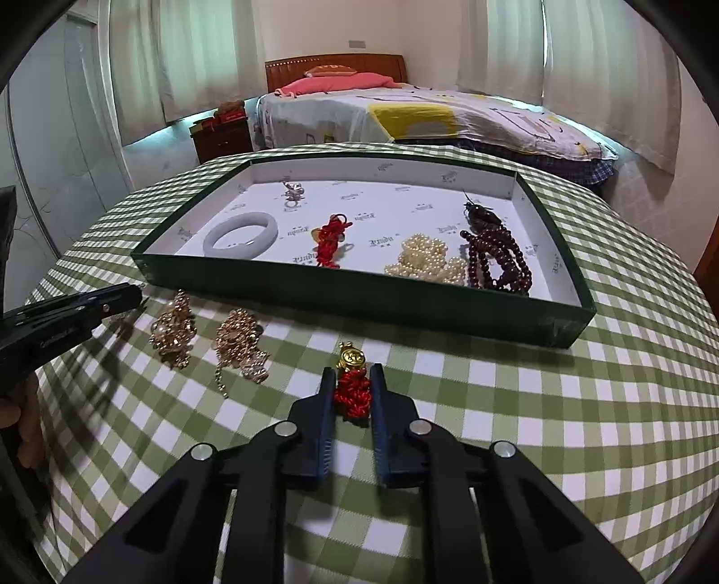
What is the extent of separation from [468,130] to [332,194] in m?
0.499

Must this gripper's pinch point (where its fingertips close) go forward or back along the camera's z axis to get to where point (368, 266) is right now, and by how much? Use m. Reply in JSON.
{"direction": "forward", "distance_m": 0.057}

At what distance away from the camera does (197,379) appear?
5.27 inches

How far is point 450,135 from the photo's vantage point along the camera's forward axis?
1.695 feet

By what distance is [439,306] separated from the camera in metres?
0.130

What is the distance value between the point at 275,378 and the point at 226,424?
35 mm

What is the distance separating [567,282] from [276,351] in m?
0.182

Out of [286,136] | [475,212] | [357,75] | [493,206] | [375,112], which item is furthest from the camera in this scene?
[357,75]

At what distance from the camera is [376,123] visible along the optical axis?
1.510 ft

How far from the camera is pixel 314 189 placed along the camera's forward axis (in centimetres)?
28.7

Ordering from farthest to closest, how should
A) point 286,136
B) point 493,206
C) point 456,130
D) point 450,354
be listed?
point 286,136 > point 456,130 > point 493,206 > point 450,354

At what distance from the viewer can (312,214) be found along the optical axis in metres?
0.244

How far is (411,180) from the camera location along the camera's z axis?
0.278 metres

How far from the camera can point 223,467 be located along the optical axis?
63mm

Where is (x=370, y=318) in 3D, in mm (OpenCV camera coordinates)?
(11, 6, 152)

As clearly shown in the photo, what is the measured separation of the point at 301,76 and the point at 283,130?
1301mm

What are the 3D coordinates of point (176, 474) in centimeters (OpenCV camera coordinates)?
(-4.6, 4.4, 5.2)

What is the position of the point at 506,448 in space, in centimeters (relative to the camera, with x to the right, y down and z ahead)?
(4.4, 4.0, 6.2)

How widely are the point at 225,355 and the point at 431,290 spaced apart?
11.4 cm

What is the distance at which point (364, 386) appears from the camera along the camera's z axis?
0.387ft

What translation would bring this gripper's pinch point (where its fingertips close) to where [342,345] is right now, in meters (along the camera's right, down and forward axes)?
(-0.006, -0.017, 0.012)

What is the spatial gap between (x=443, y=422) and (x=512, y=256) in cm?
13.9

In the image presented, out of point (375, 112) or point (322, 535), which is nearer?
point (322, 535)

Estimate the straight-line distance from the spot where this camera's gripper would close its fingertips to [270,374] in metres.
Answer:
0.043

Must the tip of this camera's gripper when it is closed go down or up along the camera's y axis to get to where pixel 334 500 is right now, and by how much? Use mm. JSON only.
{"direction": "down", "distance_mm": 41}

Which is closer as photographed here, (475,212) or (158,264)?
(158,264)

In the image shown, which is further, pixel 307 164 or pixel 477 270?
pixel 307 164
